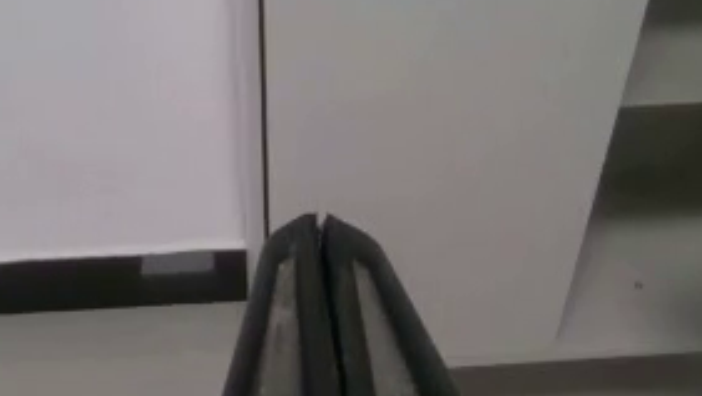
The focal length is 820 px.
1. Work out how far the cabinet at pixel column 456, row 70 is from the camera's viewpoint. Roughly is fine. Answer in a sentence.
From where the picture was taken, the cabinet at pixel column 456, row 70 is about 0.55 m away.
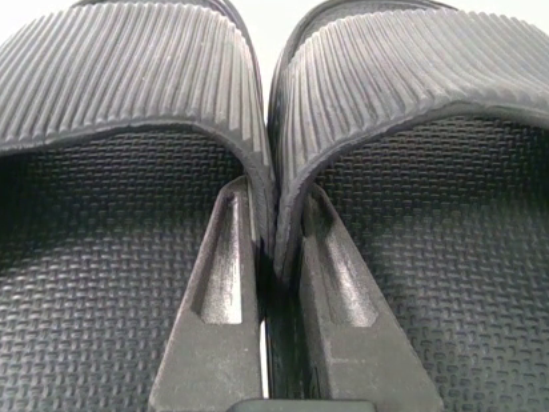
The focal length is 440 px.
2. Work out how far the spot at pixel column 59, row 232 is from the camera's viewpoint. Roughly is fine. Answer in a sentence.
From where the picture was taken, the spot at pixel column 59, row 232 is about 0.12 m away.
